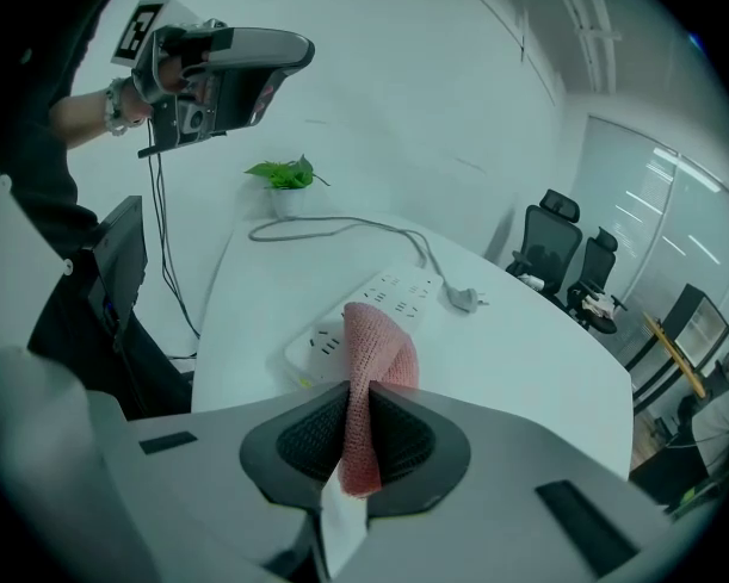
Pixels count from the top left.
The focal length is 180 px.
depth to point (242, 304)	20 cm.
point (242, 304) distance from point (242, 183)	47 cm.
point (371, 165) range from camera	60 cm.
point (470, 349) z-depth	18 cm.
